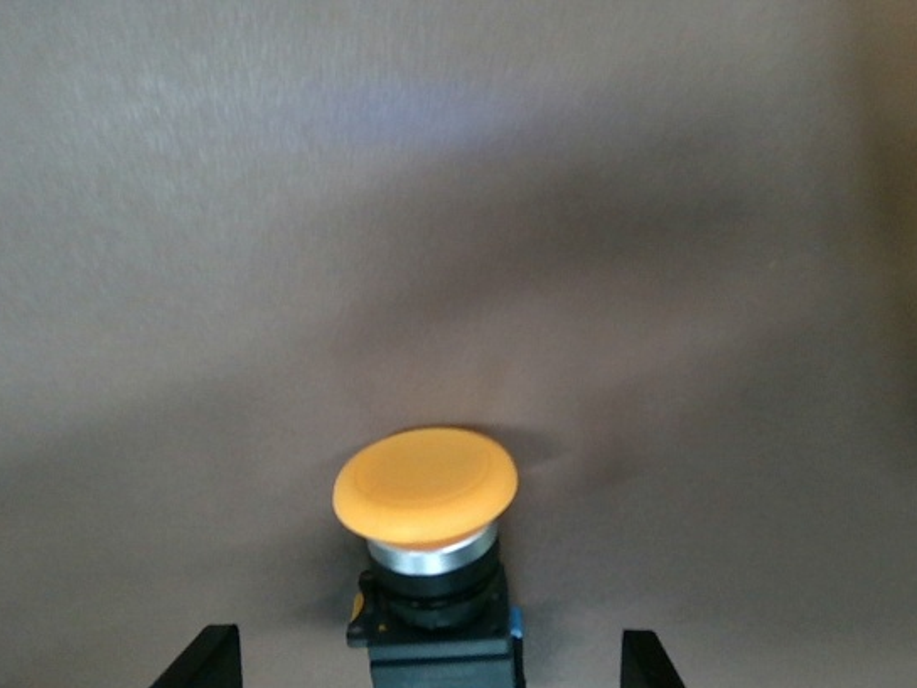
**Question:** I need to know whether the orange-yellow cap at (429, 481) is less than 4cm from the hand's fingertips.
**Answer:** no

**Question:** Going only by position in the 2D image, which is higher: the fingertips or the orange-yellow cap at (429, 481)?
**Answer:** the orange-yellow cap at (429, 481)

